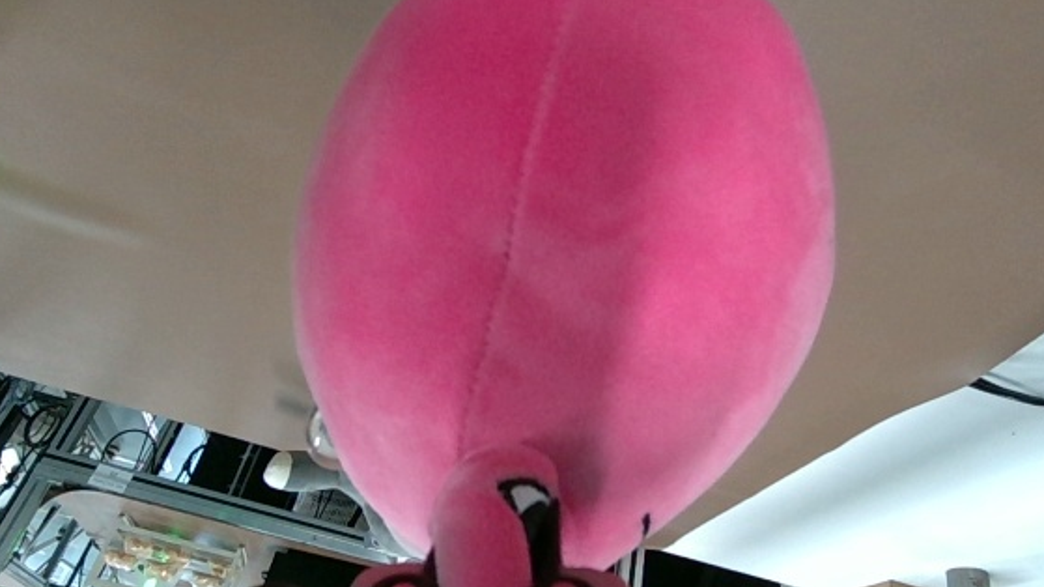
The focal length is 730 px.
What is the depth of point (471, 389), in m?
0.140
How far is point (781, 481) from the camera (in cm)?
99.7
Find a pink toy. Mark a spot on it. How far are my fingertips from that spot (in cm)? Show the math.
Where the fingertips would meet: at (503, 569), depth ≈ 16.4 cm
Pink toy: at (566, 236), depth ≈ 14.7 cm
Forward = object depth - fingertip depth = 14.7 - 16.4 = -1.7 cm
Right of the fingertips ≈ 1.4 cm
Down from the fingertips ≈ -7.4 cm
Total distance = sqrt(forward^2 + right^2 + down^2) = sqrt((-1.7)^2 + 1.4^2 + (-7.4)^2) = 7.7 cm
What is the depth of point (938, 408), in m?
0.767
